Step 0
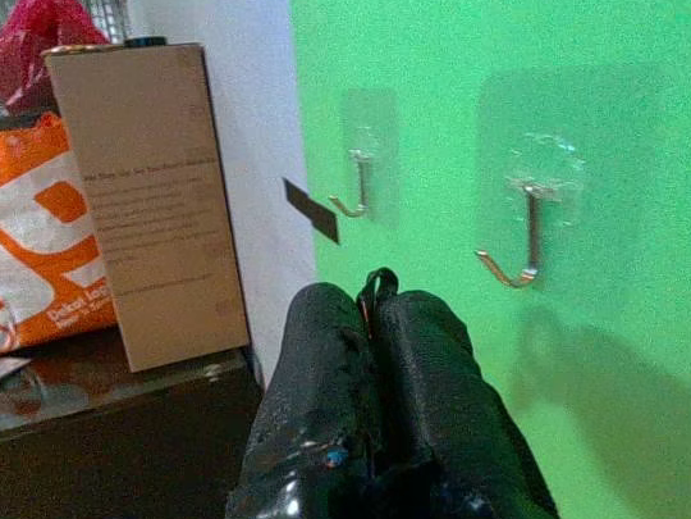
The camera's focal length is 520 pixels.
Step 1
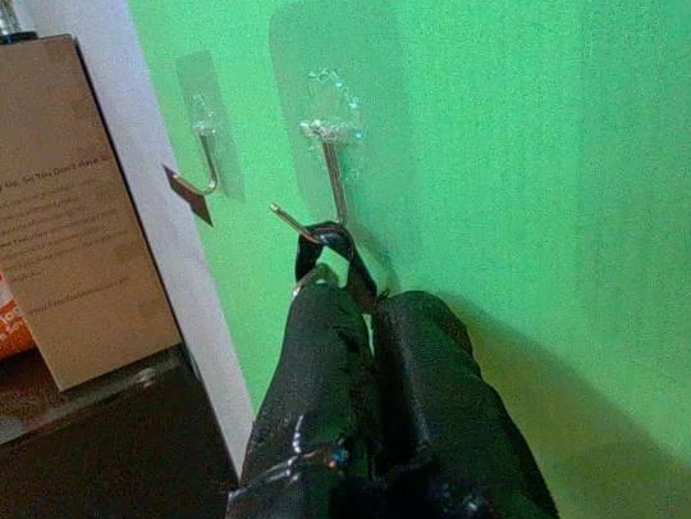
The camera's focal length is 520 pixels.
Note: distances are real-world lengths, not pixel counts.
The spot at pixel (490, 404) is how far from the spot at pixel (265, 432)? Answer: Roughly 32mm.
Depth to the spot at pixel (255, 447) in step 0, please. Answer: Approximately 60mm.
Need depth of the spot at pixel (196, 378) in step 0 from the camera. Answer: Maybe 657mm.
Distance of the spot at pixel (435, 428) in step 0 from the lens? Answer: It's roughly 60mm from the lens.
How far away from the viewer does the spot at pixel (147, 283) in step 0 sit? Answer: Around 645mm.
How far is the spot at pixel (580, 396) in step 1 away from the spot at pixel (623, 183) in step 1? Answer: ~36mm
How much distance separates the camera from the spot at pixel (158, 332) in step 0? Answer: I'd say 666mm.
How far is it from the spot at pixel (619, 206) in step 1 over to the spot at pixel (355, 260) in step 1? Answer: Approximately 63mm.
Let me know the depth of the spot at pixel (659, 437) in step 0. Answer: 117mm or so.
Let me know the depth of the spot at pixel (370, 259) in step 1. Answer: I'd estimate 124mm.
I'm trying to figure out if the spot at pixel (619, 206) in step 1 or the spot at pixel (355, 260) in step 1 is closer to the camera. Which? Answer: The spot at pixel (619, 206) in step 1 is nearer the lens.
